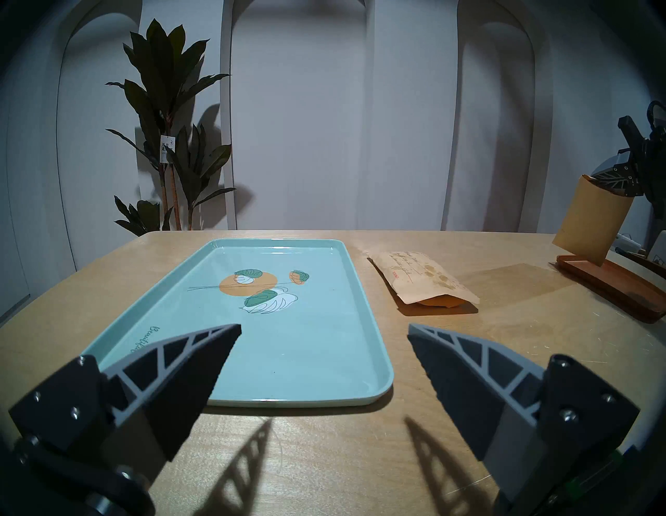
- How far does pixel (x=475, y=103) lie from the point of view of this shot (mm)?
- 1535 mm.
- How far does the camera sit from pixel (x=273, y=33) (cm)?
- Approximately 127.6 cm.
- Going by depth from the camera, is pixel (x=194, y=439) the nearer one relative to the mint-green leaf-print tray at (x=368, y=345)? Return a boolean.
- true
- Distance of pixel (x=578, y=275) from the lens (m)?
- It's 0.366 m away.
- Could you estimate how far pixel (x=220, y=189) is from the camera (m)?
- 1.353 m from the camera.
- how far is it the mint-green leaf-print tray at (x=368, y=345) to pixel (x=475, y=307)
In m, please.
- Approximately 0.155 m.
